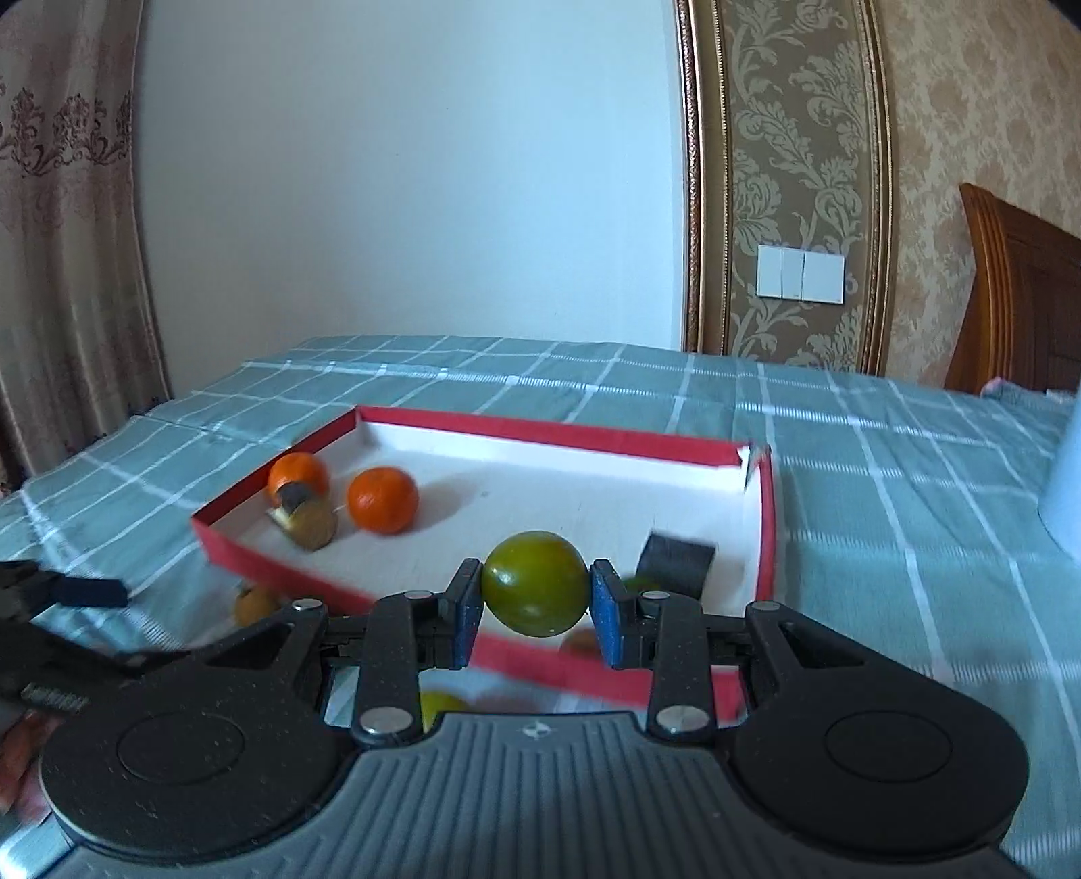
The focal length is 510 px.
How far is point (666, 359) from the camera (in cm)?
59.6
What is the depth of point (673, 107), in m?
0.708
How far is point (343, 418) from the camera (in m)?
0.394
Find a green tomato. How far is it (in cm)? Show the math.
Position in the image: (534, 578)
Edge pixels: (498, 545), (575, 622)
Apparent span = √((575 − 498)² + (622 − 545)²) = 109 px
Real span ≈ 2.9 cm
Distance = focal length × real span / apparent span = 510 × 2.9 / 109 = 13.6 cm
